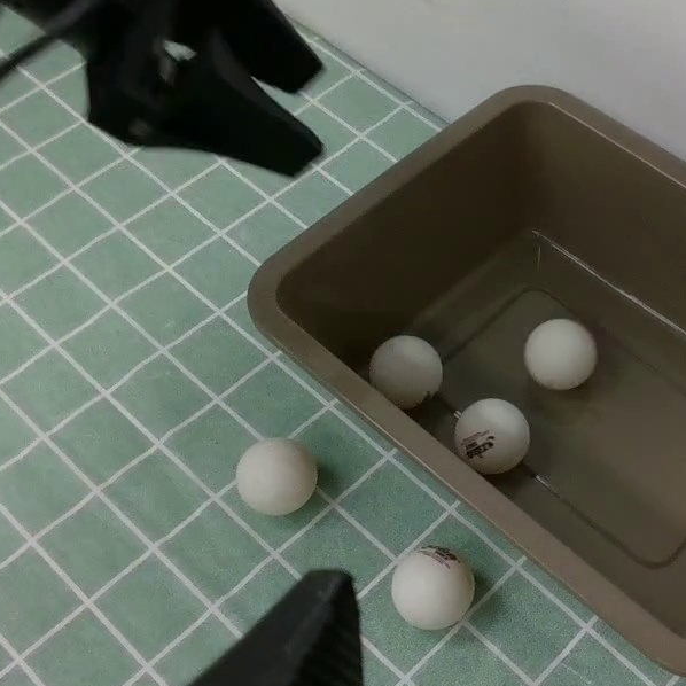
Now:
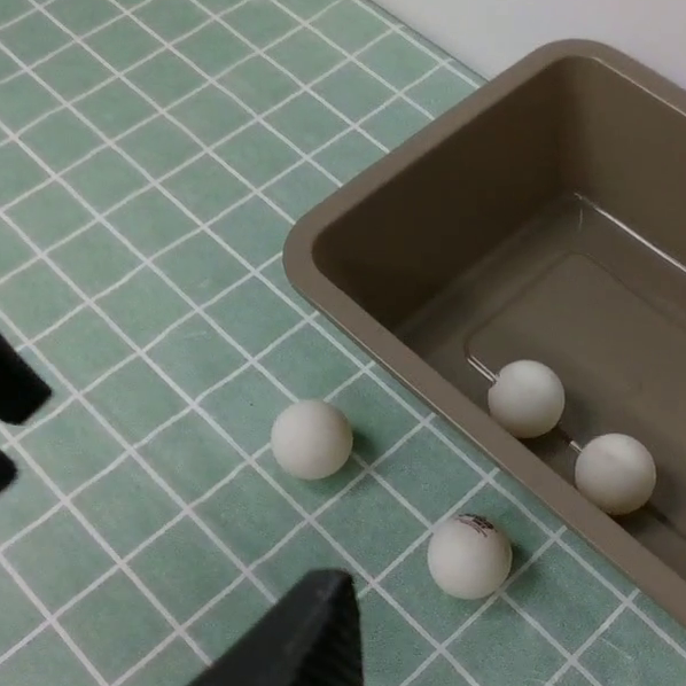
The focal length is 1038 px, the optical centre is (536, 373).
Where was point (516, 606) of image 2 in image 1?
[479, 634]
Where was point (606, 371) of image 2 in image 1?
[564, 403]
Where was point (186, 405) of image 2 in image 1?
[151, 445]
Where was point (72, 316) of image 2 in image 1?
[38, 358]
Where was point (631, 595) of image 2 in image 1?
[590, 621]
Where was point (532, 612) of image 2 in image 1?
[495, 640]
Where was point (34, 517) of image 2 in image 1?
[1, 559]
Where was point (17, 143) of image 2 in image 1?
out of view
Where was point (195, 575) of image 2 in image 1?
[162, 612]
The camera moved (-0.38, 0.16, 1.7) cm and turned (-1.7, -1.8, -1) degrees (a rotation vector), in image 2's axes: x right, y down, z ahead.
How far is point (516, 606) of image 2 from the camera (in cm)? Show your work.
Same point in image 1: (479, 634)
Lens distortion: small
Corrected for the turn = (479, 634) rotated by (1.7, 1.8, 1) degrees = (508, 600)
Shift in x = 508 - 516 = -8 px, too small to triangulate
Estimated depth ≈ 50.1 cm
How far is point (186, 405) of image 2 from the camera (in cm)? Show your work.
Same point in image 1: (151, 445)
Lens distortion: small
Corrected for the turn = (151, 445) rotated by (1.7, 1.8, 1) degrees = (187, 407)
Shift in y = 407 - 405 = 2 px, too small to triangulate
Estimated depth ≈ 55.6 cm
